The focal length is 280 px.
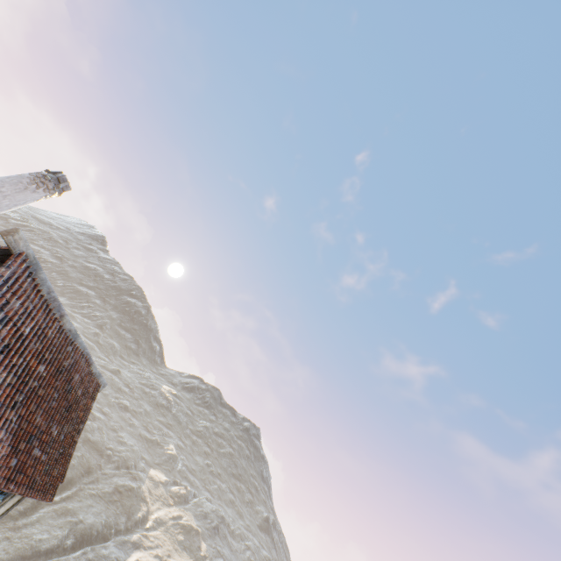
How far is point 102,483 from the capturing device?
1350 inches

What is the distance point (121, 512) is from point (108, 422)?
17088 mm

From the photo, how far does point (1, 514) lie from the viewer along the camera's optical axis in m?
7.91

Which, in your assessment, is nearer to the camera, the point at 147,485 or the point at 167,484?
the point at 147,485

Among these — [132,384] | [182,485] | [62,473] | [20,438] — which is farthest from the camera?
[132,384]

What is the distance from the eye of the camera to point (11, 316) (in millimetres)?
6172

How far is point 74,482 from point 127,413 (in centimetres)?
2556

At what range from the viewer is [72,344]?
8812 mm

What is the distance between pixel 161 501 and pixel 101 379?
43.3 metres

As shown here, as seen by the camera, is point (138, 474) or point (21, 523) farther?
point (138, 474)

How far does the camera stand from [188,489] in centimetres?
4981

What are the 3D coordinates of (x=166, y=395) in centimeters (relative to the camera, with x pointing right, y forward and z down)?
(-3222, 7900, 3246)

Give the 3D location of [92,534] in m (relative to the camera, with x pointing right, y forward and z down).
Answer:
(-18.58, 27.72, 25.08)

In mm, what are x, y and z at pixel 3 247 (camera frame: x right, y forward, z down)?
(-5970, 6055, -710)

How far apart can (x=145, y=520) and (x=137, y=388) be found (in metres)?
37.8

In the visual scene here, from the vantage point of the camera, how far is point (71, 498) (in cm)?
2905

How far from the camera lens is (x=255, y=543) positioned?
57.1 m

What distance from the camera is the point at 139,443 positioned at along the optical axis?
50.3 meters

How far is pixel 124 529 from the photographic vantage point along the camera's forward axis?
31688mm

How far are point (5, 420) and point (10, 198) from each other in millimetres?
5521

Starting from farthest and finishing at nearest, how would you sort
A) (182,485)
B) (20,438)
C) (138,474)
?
1. (182,485)
2. (138,474)
3. (20,438)

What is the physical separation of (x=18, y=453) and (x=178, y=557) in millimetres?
40882
